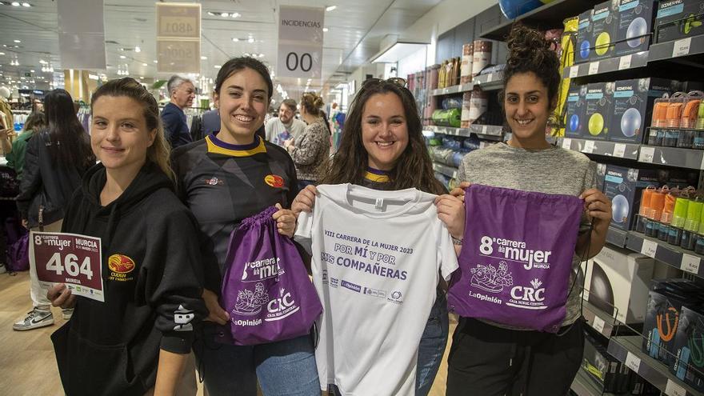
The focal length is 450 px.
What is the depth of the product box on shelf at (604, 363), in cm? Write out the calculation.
Edges: (584, 349), (628, 392)
True size parallel to the image plane ≈ 32.8 cm
Apparent size = √((628 − 584)² + (392 − 349)²) = 62 px
Depth = focal length × true size / apparent size = 450 × 32.8 / 62 = 238.1 cm
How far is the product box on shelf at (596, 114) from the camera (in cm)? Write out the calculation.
Edges: (599, 82), (596, 139)
True size parallel to the image plane ≈ 29.5 cm
Apparent size = √((599 − 596)² + (139 − 82)²) = 57 px
Depth = focal length × true size / apparent size = 450 × 29.5 / 57 = 232.9 cm
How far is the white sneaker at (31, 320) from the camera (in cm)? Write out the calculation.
Edges: (12, 325), (54, 317)
True size parallel to the image plane ≈ 35.7 cm
Apparent size = √((54 − 12)² + (325 − 317)²) = 43 px
Depth = focal length × true size / apparent size = 450 × 35.7 / 43 = 373.6 cm
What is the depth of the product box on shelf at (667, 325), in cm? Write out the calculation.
Edges: (682, 279), (666, 364)
True size parallel to the image plane ≈ 39.2 cm
Apparent size = √((682 − 666)² + (364 − 279)²) = 86 px
Depth = focal length × true size / apparent size = 450 × 39.2 / 86 = 205.1 cm
